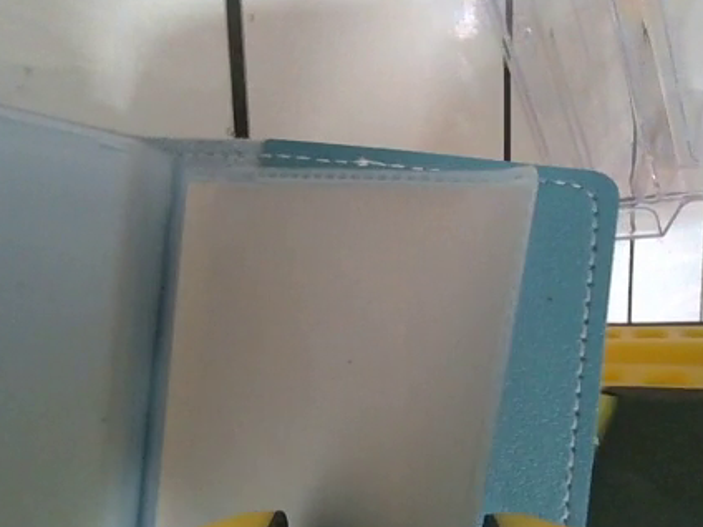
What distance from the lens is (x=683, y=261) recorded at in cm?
32.8

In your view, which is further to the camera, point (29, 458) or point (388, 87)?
point (388, 87)

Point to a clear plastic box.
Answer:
[645,37]

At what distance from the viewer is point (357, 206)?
0.087 metres

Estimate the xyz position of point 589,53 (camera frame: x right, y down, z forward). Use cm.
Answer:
(8.6, -7.6, 23.7)

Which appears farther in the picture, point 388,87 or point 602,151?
point 602,151

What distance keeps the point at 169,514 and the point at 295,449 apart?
3.9 centimetres

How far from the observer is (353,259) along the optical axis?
0.286 ft

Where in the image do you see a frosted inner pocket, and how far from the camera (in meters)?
(349,352), 0.088 meters

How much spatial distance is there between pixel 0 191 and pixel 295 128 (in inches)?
2.44

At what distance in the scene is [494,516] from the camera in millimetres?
85

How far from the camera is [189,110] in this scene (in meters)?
0.128

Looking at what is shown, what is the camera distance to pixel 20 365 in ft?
0.355

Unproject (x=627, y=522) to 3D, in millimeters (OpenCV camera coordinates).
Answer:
(48, 45, 110)

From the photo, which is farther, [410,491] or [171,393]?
[171,393]

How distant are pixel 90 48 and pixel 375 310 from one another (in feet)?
0.228

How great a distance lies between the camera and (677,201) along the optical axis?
1.032 feet

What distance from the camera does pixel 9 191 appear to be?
0.106 meters

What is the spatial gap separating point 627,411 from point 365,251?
0.058 meters
